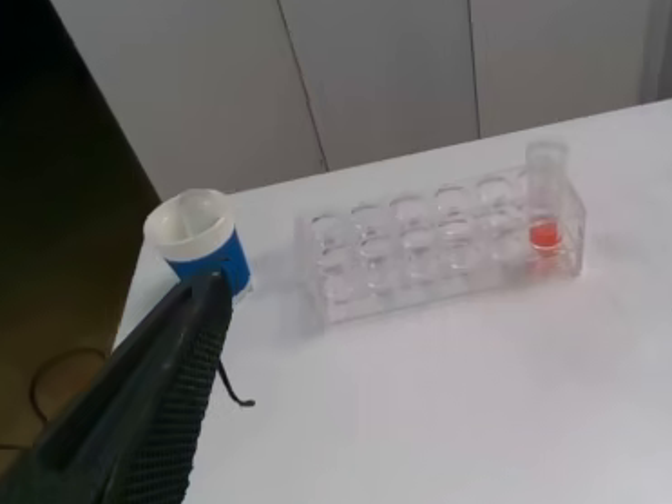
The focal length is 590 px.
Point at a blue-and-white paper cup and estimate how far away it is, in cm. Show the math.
Location: (189, 227)
Endpoints: (164, 256), (237, 236)
Apparent size = sqrt((237 - 164)^2 + (256 - 236)^2) = 76 px
True size ≈ 6.4 cm
Depth = focal length * true size / apparent size = 590 * 6.4 / 76 = 49.7 cm
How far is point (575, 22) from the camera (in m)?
1.160
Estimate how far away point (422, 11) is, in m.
1.266
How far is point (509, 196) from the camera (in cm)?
50.4
